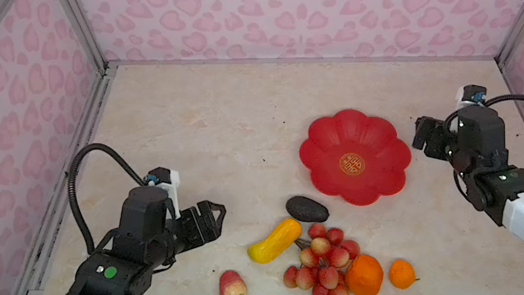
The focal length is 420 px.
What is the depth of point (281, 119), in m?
1.100
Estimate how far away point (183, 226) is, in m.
0.699
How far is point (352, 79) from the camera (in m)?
1.192
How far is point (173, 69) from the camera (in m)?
1.229
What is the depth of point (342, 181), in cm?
98.4
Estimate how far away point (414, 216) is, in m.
0.930
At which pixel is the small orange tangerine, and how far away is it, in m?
(402, 273), 0.811 m
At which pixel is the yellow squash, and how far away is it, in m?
(262, 251), 0.841 m
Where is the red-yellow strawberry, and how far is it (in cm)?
(233, 288), 79.2 cm
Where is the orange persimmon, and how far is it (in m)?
(364, 274), 0.792 m
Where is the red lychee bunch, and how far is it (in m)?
(327, 258), 0.796 m
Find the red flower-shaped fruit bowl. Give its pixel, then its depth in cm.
(358, 158), 102.3 cm
